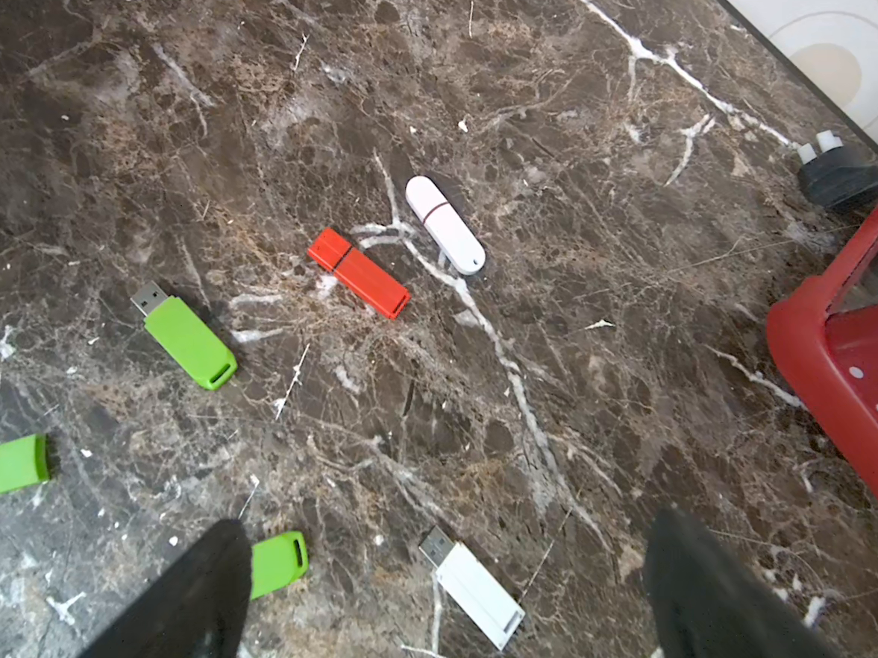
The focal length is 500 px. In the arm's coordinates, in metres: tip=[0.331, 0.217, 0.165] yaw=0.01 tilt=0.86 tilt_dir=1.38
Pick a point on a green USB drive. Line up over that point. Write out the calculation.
Green USB drive: pixel (179, 329)
Going straight down, the gripper lands at: (380, 495)
Gap right in the image: about -0.096 m
Gap up in the image: about 0.065 m
Image right, in the arm's axes = (cos(yaw), sin(yaw)) = (cos(0.01), sin(0.01)) = (1.000, 0.010)
Image up, in the arm's axes = (-sin(yaw), cos(yaw)) = (-0.010, 1.000)
Move = gap right * image right + gap up * image up = -0.096 * (1.000, 0.010) + 0.065 * (-0.010, 1.000) = (-0.097, 0.064) m
Target = tip + move = (0.331, 0.217) + (-0.097, 0.064) = (0.234, 0.281) m
Length of the move = sqrt((-0.097)^2 + 0.064^2) = 0.116 m
Lined up before moving (within 0.02 m)? 0.116 >= 0.02, so no
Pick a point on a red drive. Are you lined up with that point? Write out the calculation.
Red drive: pixel (333, 252)
Going straight down, the gripper lands at: (380, 495)
Gap right in the image: about -0.032 m
Gap up in the image: about 0.106 m
Image right, in the arm's axes = (cos(yaw), sin(yaw)) = (cos(0.01), sin(0.01)) = (1.000, 0.010)
Image up, in the arm's axes = (-sin(yaw), cos(yaw)) = (-0.010, 1.000)
Move = gap right * image right + gap up * image up = -0.032 * (1.000, 0.010) + 0.106 * (-0.010, 1.000) = (-0.033, 0.106) m
Target = tip + move = (0.331, 0.217) + (-0.033, 0.106) = (0.298, 0.323) m
Length of the move = sqrt((-0.033)^2 + 0.106^2) = 0.111 m
Lined up (within 0.02 m)? 0.111 >= 0.02, so no
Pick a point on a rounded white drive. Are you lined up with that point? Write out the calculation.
Rounded white drive: pixel (427, 203)
Going straight down, the gripper lands at: (380, 495)
Gap right in the image: about 0.016 m
Gap up in the image: about 0.138 m
Image right, in the arm's axes = (cos(yaw), sin(yaw)) = (cos(0.01), sin(0.01)) = (1.000, 0.010)
Image up, in the arm's axes = (-sin(yaw), cos(yaw)) = (-0.010, 1.000)
Move = gap right * image right + gap up * image up = 0.016 * (1.000, 0.010) + 0.138 * (-0.010, 1.000) = (0.015, 0.138) m
Target = tip + move = (0.331, 0.217) + (0.015, 0.138) = (0.346, 0.355) m
Length of the move = sqrt(0.015^2 + 0.138^2) = 0.139 m
Lined up (within 0.02 m)? 0.139 >= 0.02, so no
